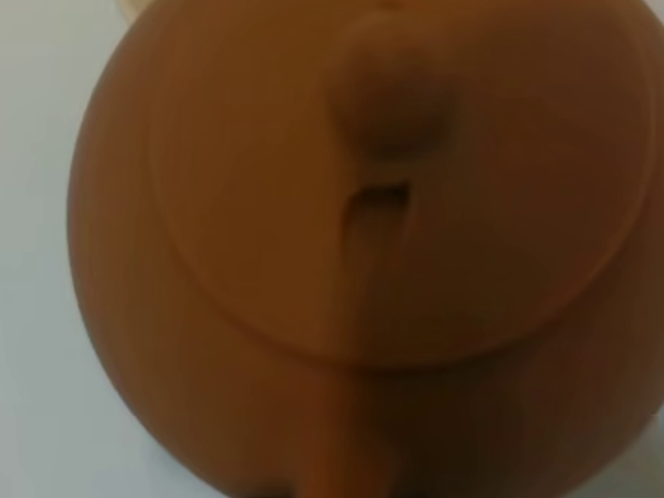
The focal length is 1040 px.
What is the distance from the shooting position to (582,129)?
10.6cm

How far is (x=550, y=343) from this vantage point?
10.4cm

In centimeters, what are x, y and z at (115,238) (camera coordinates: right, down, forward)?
(-2.3, -0.1, 10.9)

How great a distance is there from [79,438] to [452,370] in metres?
0.24

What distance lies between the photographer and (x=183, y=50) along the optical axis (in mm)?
107

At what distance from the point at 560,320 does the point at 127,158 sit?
0.05 m

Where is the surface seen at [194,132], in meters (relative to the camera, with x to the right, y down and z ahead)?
(-0.014, -0.012, 0.104)

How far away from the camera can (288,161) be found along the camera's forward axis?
0.10 metres

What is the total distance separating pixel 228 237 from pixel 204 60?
1.8 cm

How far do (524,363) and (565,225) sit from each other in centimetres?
1.4

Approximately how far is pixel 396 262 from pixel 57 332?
0.784 feet

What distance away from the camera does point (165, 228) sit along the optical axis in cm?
10.4

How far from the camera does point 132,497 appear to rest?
31.0 centimetres

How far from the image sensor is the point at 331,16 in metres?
0.10

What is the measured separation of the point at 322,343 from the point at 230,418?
0.042 ft

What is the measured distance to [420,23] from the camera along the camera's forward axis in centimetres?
10.3

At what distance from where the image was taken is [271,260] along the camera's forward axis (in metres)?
0.10

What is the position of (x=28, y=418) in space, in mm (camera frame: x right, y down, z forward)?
(-99, 55, 336)
